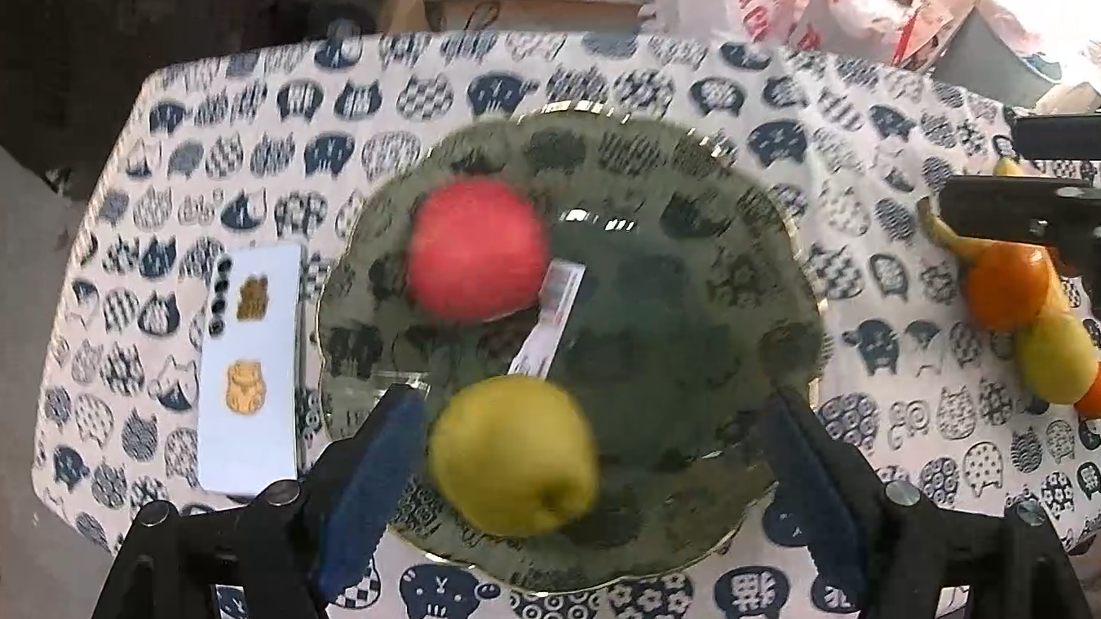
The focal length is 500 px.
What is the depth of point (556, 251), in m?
0.29
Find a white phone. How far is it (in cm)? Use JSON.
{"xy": [251, 314], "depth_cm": 25.9}
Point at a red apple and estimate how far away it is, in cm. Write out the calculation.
Pixel: (478, 251)
Opposite edges: (479, 178), (479, 321)
Apparent size = 321 - 178 = 143 px
Physical size ~ 7.2 cm
Distance = focal length * physical size / apparent size = 500 * 7.2 / 143 = 25.2 cm
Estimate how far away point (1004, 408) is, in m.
0.25
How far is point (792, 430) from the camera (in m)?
0.09
